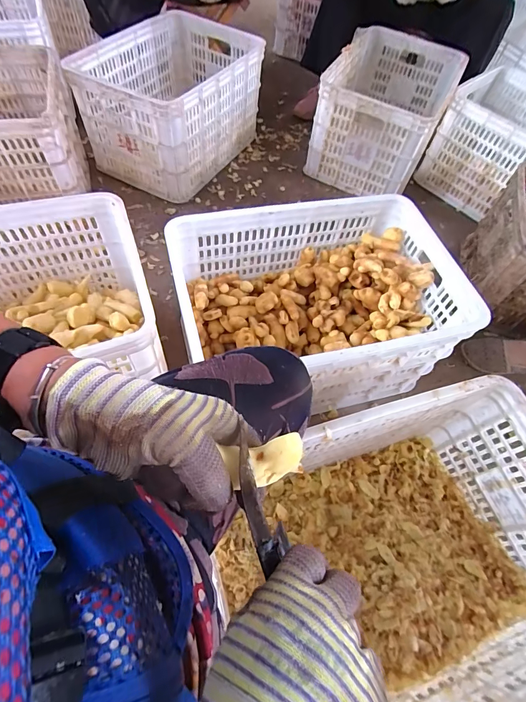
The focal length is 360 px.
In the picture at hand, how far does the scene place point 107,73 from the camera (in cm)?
105.0

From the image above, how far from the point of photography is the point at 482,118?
105.5cm

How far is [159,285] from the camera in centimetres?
95.2

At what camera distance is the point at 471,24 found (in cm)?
116.6

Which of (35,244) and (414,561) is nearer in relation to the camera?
(414,561)

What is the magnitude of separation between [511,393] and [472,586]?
1.048ft

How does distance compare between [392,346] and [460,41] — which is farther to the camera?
[460,41]

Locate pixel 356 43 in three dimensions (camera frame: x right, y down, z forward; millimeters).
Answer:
(301, -994, 1173)

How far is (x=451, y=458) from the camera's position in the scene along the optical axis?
719mm

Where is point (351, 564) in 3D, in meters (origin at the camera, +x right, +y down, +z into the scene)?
(0.147, 0.353, 0.600)

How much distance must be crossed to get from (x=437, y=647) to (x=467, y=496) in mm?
285

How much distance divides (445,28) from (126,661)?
5.717 feet

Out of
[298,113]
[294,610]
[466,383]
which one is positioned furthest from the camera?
[298,113]

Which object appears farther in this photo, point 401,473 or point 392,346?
point 401,473

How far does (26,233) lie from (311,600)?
784 millimetres

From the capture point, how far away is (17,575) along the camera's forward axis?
0.154 metres

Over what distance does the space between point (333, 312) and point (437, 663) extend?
601 millimetres

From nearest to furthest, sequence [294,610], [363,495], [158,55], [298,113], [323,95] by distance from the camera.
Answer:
[294,610]
[363,495]
[323,95]
[158,55]
[298,113]

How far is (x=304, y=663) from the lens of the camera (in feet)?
0.581

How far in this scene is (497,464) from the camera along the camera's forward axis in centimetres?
62.0

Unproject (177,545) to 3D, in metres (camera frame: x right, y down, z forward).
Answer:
(-0.072, 0.163, 0.303)

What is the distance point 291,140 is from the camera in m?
1.361

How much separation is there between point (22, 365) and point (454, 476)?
76.3cm
